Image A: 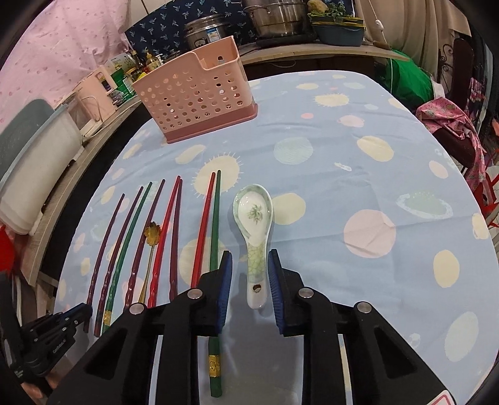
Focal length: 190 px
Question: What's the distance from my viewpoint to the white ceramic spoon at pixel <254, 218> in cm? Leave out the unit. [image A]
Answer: 17.2

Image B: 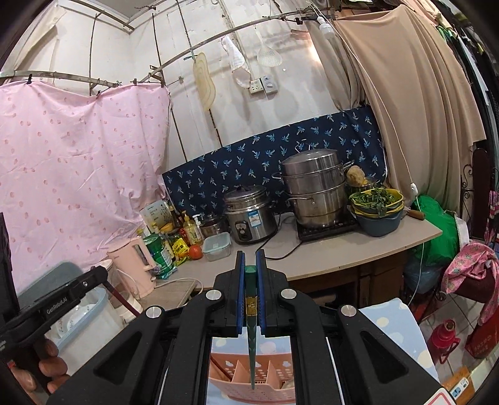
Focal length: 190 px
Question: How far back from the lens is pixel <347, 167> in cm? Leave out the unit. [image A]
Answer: 18.3

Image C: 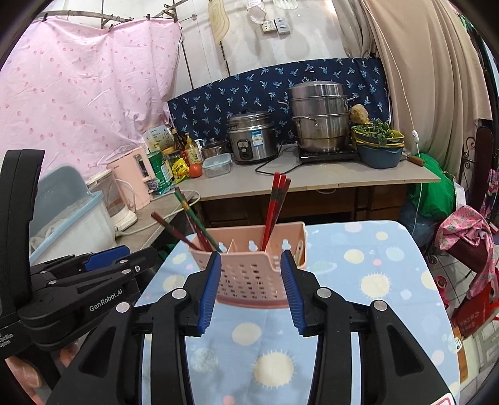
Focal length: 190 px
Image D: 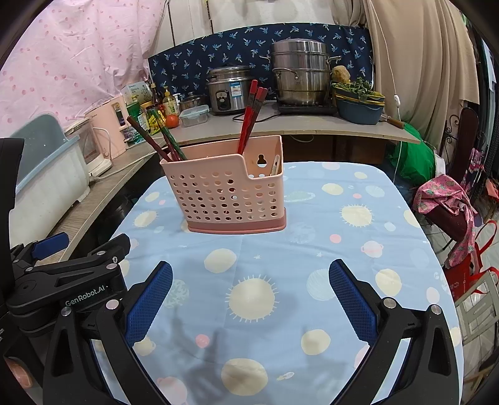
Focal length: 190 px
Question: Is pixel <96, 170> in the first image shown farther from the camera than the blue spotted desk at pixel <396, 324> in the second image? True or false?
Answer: true

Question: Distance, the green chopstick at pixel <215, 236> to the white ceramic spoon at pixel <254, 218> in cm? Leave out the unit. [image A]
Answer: 4.4

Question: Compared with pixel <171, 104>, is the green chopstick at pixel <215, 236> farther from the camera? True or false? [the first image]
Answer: false

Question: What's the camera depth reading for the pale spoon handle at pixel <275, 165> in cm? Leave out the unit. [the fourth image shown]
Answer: 30.5

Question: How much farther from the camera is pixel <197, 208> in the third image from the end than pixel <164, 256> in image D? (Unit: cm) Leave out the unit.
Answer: 100.9

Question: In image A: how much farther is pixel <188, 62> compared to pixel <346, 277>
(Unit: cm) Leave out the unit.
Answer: 8.3

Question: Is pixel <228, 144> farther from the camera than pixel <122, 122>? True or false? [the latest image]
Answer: false

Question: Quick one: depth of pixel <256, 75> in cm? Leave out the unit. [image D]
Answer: 99.0

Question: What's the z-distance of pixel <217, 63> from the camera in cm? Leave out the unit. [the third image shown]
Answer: 103.5

